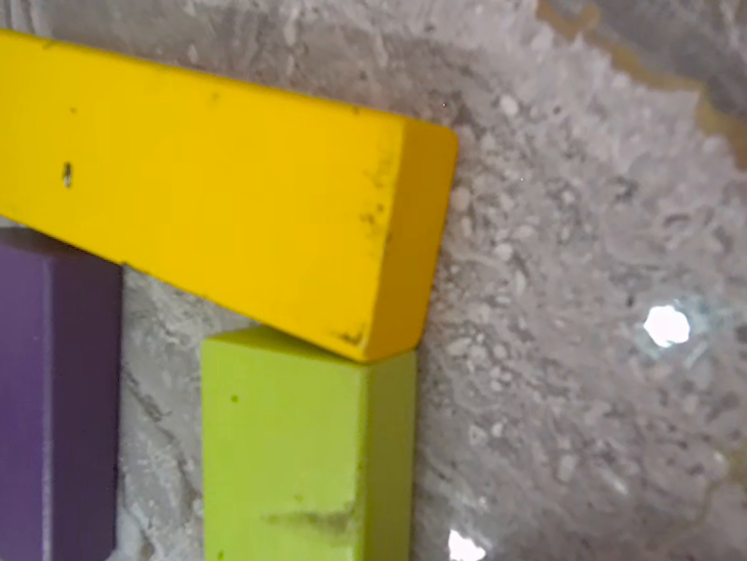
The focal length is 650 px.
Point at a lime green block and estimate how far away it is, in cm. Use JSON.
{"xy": [310, 417], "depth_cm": 8.9}
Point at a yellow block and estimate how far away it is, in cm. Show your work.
Position in the image: (272, 197)
Edge pixels: (173, 283), (217, 78)
Span in pixels = √((217 − 173)² + (283 − 78)²) = 210 px
Real span ≈ 2.9 cm
Distance from the camera = focal length × real span / span in pixels = 650 × 2.9 / 210 = 9.0 cm
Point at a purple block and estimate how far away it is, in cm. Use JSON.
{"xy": [36, 293], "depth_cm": 11.3}
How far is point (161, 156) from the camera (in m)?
0.10
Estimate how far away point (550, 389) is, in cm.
8.9
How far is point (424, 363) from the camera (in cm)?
9.8
